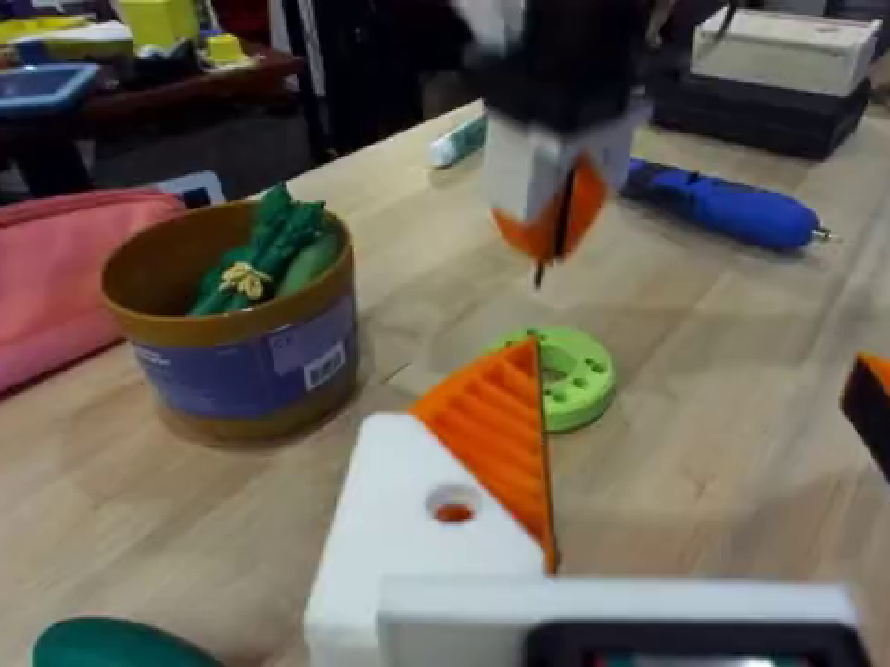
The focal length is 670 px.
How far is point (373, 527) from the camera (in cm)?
14.1
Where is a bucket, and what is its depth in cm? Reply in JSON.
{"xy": [251, 369], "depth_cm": 36.0}
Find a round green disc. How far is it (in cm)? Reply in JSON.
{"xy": [575, 360], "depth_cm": 43.2}
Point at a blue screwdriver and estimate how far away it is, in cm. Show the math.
Location: (750, 213)
Opposite edges: (721, 231), (735, 183)
Size in pixels = √((735 − 721)² + (231 − 183)²) = 50 px
Actual size ≈ 4.3 cm
Distance from the camera = focal length × actual size ÷ size in pixels = 670 × 4.3 ÷ 50 = 57.6 cm
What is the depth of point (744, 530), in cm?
35.0
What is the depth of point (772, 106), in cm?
74.7
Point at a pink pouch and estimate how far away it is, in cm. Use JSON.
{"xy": [28, 249], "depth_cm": 44.6}
